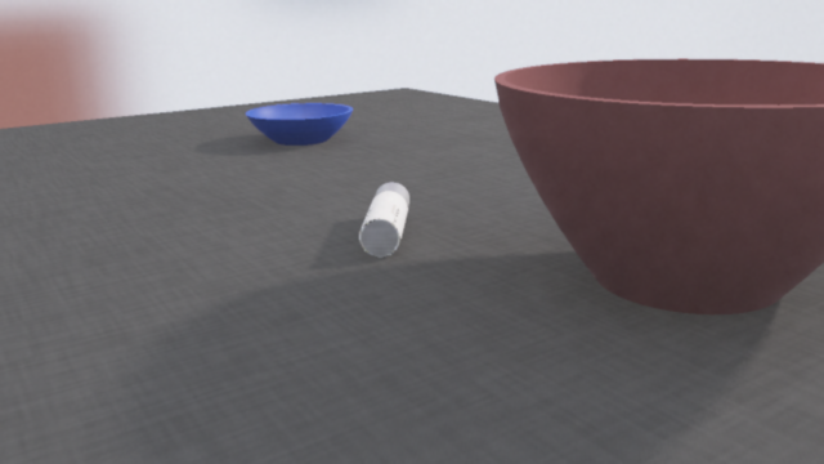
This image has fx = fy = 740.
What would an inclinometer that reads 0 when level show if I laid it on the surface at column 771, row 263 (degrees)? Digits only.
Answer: 58
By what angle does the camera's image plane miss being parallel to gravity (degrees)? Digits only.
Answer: 18
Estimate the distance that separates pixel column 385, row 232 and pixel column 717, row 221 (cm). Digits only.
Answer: 14.6
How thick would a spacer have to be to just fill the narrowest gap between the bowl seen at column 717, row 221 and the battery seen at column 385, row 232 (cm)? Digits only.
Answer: 6.4
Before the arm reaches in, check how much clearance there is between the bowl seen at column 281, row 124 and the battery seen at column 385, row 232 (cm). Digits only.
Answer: 18.7
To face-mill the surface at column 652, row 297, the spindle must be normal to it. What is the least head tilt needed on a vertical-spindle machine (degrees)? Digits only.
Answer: 54
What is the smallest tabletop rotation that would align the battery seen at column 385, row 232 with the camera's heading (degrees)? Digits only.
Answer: 4
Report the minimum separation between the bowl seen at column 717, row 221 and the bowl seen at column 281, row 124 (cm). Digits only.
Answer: 25.9
